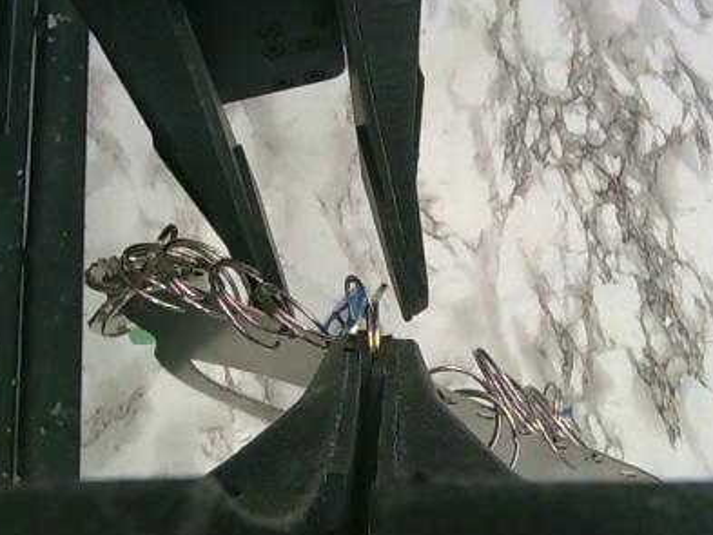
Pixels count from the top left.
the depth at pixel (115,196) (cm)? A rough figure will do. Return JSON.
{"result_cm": 44}
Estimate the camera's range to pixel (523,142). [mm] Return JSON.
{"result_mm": 535}
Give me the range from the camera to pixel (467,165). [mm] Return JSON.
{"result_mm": 514}
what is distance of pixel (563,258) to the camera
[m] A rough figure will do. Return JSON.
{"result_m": 0.51}
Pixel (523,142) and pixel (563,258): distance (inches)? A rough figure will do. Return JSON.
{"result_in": 4}
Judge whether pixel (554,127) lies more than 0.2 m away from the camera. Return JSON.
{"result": true}
